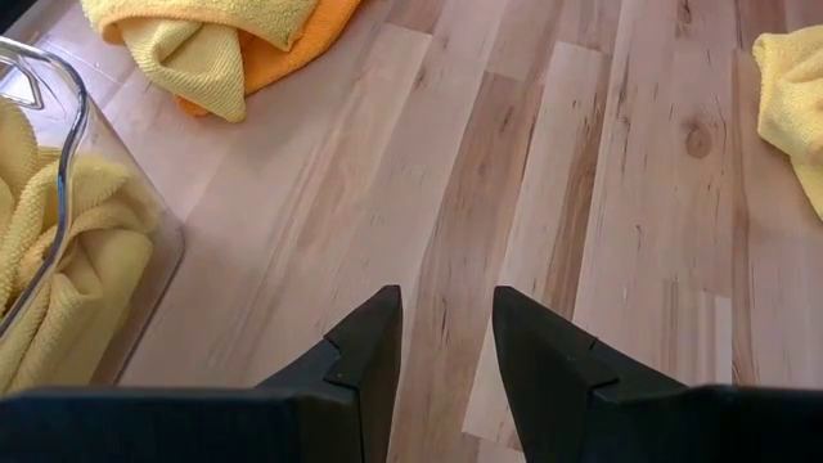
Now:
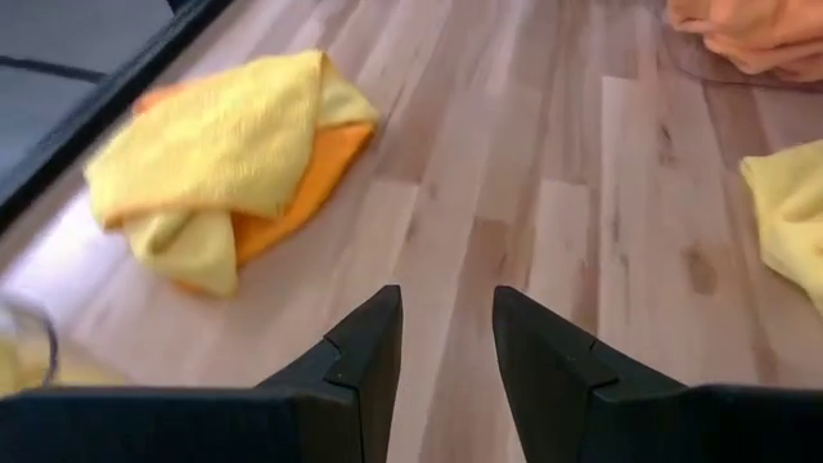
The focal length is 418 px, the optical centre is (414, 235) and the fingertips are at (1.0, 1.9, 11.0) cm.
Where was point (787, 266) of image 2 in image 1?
[782, 132]
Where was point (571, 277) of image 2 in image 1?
[574, 135]
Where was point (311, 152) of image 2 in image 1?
out of view
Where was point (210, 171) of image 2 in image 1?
out of view
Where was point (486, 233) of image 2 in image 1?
[495, 87]
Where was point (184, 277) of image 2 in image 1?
[190, 96]
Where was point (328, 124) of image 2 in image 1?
out of view
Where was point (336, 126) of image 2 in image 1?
out of view
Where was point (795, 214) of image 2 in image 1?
[801, 78]
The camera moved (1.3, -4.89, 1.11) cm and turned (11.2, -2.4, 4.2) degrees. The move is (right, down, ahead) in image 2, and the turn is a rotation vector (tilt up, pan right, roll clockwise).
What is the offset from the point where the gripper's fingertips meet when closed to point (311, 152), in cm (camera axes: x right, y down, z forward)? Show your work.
In image 1: out of view, so can't triangulate
Depth ≈ 30.4 cm
Right of the camera = (x - centre x) * depth / focal length = (311 - 414) * 30.4 / 418 = -7.5 cm
Down from the camera = (y - centre y) * depth / focal length = (152 - 235) * 30.4 / 418 = -6.0 cm
Offset = (right, down, depth) - fingertips = (-7.5, -6.0, 30.4) - (1.0, 1.9, 11.0) = (-8.5, -7.9, 19.4) cm
Would closing now pinch that exact spot? no
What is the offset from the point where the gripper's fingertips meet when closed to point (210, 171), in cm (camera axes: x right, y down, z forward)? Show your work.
In image 1: out of view, so can't triangulate
Depth ≈ 26.1 cm
Right of the camera ≈ -12.9 cm
Down from the camera ≈ -4.0 cm
Offset = (right, down, depth) - fingertips = (-12.9, -4.0, 26.1) - (1.0, 1.9, 11.0) = (-13.9, -5.9, 15.1) cm
Would closing now pinch that exact spot? no
